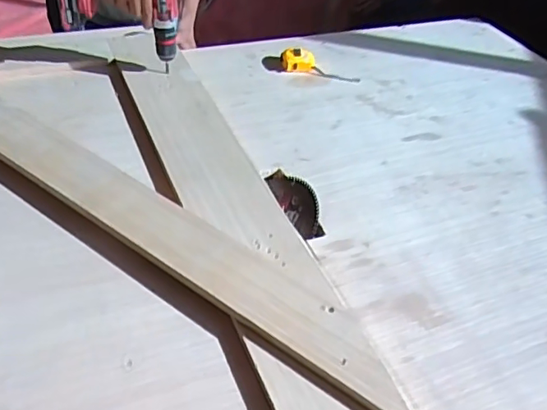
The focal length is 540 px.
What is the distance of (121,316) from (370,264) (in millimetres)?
372

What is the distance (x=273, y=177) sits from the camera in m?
0.97

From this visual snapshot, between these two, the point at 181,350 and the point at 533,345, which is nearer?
the point at 181,350

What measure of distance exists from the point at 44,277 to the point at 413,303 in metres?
0.52

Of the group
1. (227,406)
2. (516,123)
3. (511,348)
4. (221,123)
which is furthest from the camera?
(516,123)

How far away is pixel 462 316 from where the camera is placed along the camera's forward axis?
0.78 meters

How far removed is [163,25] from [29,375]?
2.263ft

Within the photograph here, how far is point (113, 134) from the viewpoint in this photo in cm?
100.5

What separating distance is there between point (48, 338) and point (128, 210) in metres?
0.21

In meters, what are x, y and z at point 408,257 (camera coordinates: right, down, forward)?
(0.212, 0.083, 0.846)

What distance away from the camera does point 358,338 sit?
689mm

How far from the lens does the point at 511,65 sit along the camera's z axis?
138.1 centimetres

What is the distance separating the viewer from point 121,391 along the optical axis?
2.113ft

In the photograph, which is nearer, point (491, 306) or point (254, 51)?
point (491, 306)

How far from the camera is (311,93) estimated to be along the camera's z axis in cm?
119.0

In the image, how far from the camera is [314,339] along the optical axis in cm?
67.7

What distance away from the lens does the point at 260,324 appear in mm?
682

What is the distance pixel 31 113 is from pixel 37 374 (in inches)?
21.70

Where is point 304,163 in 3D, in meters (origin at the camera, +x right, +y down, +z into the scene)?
(0.058, -0.078, 1.008)

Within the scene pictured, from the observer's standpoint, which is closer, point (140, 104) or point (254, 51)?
point (140, 104)

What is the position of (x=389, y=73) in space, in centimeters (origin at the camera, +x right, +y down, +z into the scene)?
(27.4, -31.1, 127.1)

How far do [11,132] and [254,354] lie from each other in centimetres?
57.1

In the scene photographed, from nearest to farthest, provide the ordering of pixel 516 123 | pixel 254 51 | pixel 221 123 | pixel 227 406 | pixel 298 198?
pixel 227 406
pixel 298 198
pixel 221 123
pixel 516 123
pixel 254 51
